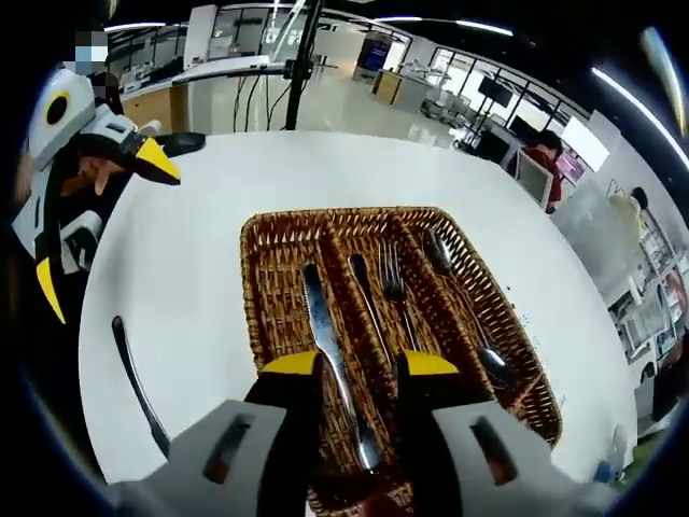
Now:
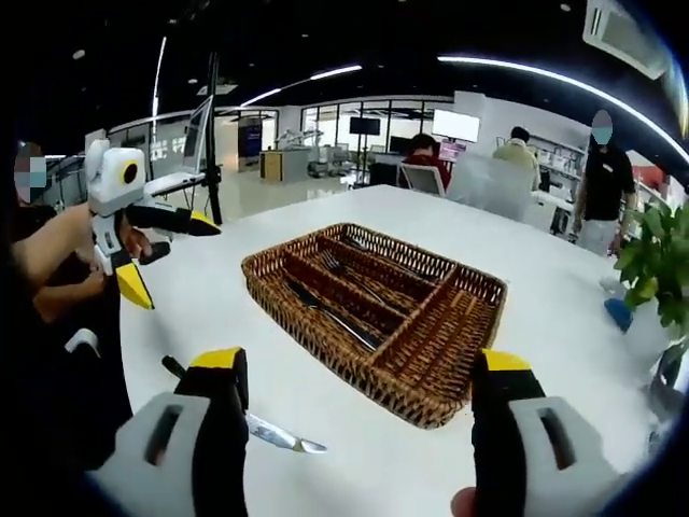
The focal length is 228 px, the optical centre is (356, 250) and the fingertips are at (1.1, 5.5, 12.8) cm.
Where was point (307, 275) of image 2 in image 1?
[334, 278]
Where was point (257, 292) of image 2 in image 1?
[248, 279]
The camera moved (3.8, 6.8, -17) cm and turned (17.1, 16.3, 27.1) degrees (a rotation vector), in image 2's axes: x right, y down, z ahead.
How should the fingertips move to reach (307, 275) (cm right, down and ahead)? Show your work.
Same point in image 1: (334, 278)
Lens distortion: small
Corrected for the turn = (334, 278) rotated by (-17.1, -16.3, -27.1) degrees = (297, 379)
Shift in y = 379 - 275 = 104 px
Pixels from centre = 379 - 250 = 129 px
Depth = (focal length * move down - pixels from centre * move ahead) / shift = (228 * 6.8 - 129 * (-17)) / 104 = (1550.4 - (-2193)) / 104 = 3743.4 / 104 = 36.0 cm
Right of the camera ≈ -8.0 cm
Down from the camera ≈ 4.0 cm
From the fingertips = (right, down, depth) - fingertips = (-8.0, 4.0, 36.0) - (1.1, 5.5, 12.8) = (-9.1, -1.5, 23.2) cm
Would the fingertips close on that exact spot? no
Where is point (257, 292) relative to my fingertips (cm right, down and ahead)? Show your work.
Same point in image 1: (248, 279)
Lens distortion: small
Corrected for the turn = (248, 279) rotated by (-17.1, -16.3, -27.1) degrees = (188, 450)
Shift in y = 450 - 292 = 158 px
Pixels from centre = 450 - 250 = 200 px
Depth = (focal length * move down - pixels from centre * move ahead) / shift = (228 * 6.8 - 200 * (-17)) / 158 = (1550.4 - (-3400)) / 158 = 4950.4 / 158 = 31.3 cm
Right of the camera ≈ -14.8 cm
Down from the camera ≈ 6.3 cm
From the fingertips = (right, down, depth) - fingertips = (-14.8, 6.3, 31.3) - (1.1, 5.5, 12.8) = (-15.9, 0.8, 18.5) cm
Would the fingertips close on that exact spot? no
